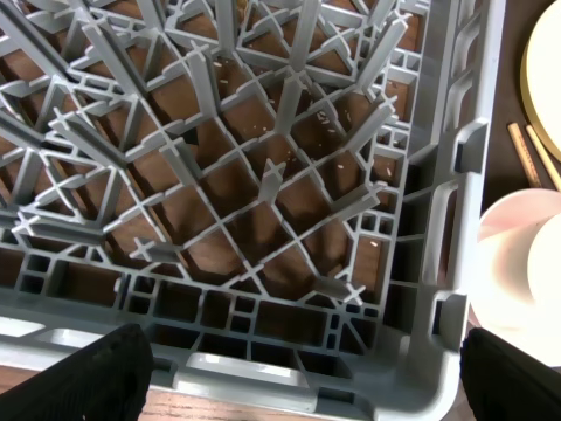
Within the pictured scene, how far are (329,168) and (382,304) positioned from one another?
107 millimetres

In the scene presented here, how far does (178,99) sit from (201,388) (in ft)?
0.666

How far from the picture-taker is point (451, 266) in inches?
7.82

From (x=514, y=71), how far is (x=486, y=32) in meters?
0.136

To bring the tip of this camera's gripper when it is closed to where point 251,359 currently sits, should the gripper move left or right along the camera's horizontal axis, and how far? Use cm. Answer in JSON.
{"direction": "left", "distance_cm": 2.4}

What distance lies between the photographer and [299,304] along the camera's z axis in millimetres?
264

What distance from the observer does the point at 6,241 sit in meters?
0.256

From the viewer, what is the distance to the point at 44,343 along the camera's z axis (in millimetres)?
175

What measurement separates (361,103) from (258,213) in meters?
0.120

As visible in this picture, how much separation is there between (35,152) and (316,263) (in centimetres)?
20.6

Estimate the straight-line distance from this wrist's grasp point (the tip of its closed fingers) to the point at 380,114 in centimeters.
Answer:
15.7

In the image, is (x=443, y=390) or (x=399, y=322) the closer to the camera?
(x=443, y=390)

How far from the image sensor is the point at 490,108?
0.674 feet

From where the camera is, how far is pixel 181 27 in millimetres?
292

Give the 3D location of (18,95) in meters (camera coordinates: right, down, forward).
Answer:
(-0.178, -0.078, 0.268)

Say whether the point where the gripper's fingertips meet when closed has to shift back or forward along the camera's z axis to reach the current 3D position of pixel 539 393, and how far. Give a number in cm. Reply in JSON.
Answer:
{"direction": "back", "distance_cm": 3.2}

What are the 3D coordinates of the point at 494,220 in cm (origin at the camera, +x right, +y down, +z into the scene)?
(14.7, 0.7, 24.9)

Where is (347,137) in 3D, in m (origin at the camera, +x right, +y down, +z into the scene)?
(0.049, -0.053, 0.276)

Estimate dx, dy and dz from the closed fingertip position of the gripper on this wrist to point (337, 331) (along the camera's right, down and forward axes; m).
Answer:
(0.034, 0.051, 0.168)

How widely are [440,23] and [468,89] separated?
0.244ft

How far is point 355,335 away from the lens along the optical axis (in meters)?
0.265

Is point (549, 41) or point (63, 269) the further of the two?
point (549, 41)

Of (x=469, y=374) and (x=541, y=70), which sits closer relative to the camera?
(x=469, y=374)

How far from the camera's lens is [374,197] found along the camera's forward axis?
0.638 ft

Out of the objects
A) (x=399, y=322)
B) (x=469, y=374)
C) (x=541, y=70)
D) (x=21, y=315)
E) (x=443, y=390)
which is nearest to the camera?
(x=469, y=374)

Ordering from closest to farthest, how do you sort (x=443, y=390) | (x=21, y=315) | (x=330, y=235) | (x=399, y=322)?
(x=443, y=390)
(x=21, y=315)
(x=399, y=322)
(x=330, y=235)

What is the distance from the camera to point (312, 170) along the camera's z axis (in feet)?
0.895
